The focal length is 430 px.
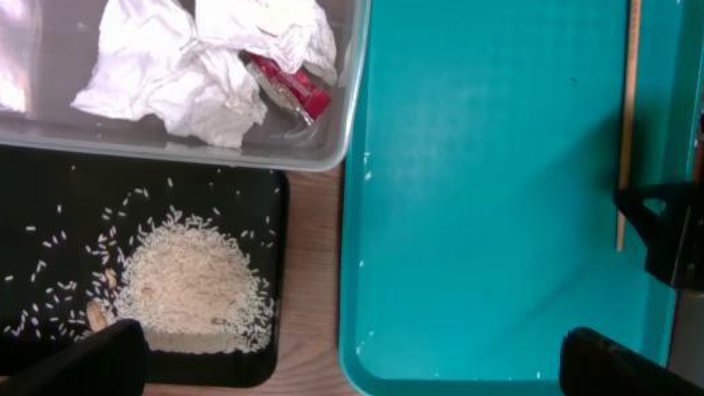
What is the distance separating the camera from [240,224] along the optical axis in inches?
14.61

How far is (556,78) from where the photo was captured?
0.371 m

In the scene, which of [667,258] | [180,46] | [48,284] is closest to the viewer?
[667,258]

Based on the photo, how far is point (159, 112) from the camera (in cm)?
34.0

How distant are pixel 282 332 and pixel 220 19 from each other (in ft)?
0.862

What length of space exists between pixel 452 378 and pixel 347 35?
0.318 meters

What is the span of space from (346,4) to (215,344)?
0.309 m

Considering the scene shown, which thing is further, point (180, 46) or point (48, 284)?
point (48, 284)

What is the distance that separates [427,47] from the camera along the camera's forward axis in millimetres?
362

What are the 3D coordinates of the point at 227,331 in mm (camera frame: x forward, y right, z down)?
(382, -109, 117)

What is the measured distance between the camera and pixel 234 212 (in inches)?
14.56

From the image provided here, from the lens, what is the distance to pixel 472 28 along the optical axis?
36.2 centimetres

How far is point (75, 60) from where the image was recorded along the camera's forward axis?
1.128 feet

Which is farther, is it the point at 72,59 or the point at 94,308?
the point at 94,308

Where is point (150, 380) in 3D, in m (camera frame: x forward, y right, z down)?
(0.382, -0.177, 0.160)

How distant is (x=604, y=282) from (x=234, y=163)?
347mm

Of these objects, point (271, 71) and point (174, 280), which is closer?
point (271, 71)

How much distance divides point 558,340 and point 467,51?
278 millimetres

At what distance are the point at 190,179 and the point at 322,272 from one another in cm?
13.8

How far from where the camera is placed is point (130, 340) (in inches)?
3.53

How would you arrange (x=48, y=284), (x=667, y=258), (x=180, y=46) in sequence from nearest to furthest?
(x=667, y=258) → (x=180, y=46) → (x=48, y=284)

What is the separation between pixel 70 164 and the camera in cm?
35.8

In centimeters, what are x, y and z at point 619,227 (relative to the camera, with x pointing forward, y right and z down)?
(39.1, 24.4, 2.7)
